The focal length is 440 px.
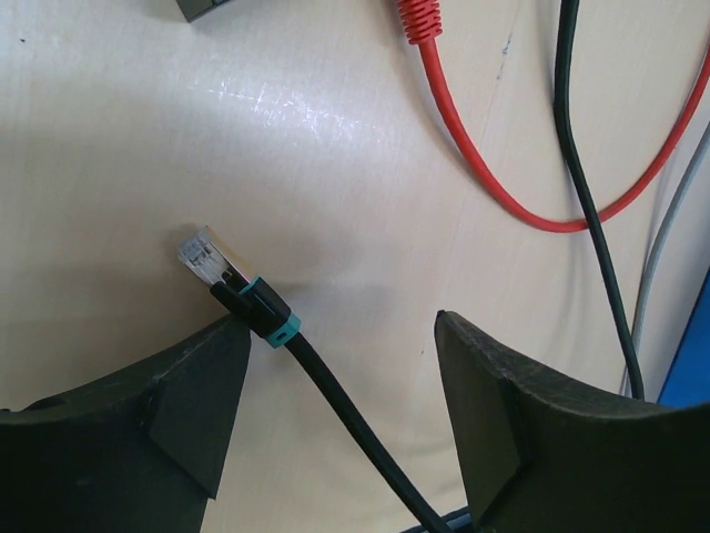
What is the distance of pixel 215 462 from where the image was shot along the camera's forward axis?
0.393ft

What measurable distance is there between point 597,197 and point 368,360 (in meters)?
0.180

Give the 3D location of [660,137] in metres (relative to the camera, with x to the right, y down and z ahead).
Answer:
(0.203, -0.091, 0.288)

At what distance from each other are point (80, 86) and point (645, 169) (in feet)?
1.053

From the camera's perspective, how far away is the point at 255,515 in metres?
0.183

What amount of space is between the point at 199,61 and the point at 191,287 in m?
0.067

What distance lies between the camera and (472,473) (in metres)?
0.111

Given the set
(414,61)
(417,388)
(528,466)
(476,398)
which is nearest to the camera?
(528,466)

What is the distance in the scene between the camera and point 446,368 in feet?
0.459

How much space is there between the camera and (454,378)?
12.9 centimetres

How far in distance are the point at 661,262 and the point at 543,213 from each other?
190 mm

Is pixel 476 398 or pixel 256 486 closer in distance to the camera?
pixel 476 398

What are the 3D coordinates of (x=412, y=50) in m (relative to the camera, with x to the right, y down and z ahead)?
(0.020, -0.082, 0.160)

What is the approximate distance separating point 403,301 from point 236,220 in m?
0.086

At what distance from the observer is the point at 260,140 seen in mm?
138

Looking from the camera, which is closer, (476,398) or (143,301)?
(476,398)

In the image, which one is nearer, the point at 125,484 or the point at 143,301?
the point at 125,484

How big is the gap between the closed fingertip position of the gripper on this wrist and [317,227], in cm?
3.5

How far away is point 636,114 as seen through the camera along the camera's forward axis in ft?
0.861

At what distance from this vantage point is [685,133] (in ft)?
1.006

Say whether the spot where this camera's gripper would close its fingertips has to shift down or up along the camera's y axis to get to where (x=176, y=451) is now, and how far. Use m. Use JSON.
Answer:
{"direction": "down", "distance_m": 0.023}

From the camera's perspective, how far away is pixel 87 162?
0.371 feet

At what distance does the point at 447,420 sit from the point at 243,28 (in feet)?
0.694

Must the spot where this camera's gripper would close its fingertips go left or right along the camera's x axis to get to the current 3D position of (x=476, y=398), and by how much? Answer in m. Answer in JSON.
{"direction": "right", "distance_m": 0.035}

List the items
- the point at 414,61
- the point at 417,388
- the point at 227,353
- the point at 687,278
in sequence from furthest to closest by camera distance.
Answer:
the point at 687,278 → the point at 417,388 → the point at 414,61 → the point at 227,353

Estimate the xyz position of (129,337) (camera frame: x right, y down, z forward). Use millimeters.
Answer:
(-71, 20, 133)

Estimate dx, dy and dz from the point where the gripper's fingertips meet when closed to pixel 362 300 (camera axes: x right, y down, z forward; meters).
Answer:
(0.008, -0.005, 0.033)
